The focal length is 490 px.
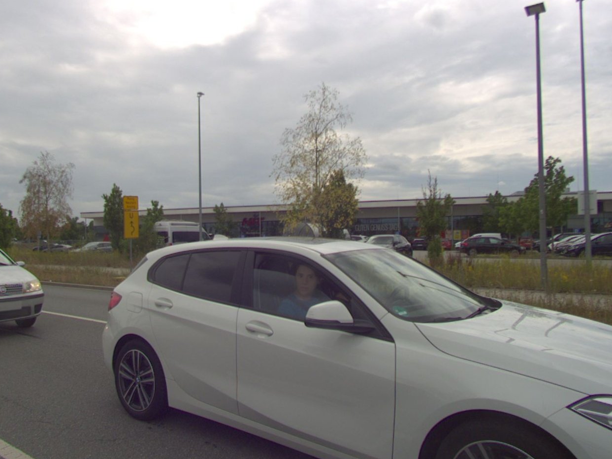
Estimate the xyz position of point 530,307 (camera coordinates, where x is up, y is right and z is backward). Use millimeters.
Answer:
(-491, 1437, -3433)

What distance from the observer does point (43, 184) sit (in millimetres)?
26283

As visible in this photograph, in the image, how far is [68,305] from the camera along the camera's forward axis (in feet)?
34.8

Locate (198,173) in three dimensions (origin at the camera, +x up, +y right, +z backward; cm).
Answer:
(343, -671, -3001)

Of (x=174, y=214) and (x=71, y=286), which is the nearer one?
(x=71, y=286)

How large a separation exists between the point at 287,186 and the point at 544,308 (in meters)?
16.4

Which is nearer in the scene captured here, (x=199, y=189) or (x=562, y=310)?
(x=562, y=310)

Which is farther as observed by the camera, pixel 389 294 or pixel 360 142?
pixel 360 142

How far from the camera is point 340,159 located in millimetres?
18988

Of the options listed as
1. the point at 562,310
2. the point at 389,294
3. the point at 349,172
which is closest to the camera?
the point at 562,310

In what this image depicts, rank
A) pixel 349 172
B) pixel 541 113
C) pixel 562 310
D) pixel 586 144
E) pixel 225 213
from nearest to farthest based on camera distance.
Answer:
pixel 562 310 → pixel 541 113 → pixel 349 172 → pixel 586 144 → pixel 225 213

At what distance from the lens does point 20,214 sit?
26.8 m

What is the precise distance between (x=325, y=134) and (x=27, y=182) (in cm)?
1956

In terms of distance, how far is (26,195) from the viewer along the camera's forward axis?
27.1 metres

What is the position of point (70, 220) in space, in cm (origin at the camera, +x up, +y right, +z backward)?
(50, -1415, -2795)

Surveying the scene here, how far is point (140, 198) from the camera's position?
50.4 feet

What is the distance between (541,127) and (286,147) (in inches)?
355

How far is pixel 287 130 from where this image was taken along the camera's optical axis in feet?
60.9

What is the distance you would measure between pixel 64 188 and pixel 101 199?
4.24 meters

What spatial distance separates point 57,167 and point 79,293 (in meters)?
18.3

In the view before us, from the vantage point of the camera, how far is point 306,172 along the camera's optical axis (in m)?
18.5

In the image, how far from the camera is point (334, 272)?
300 cm

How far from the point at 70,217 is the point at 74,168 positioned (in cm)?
314
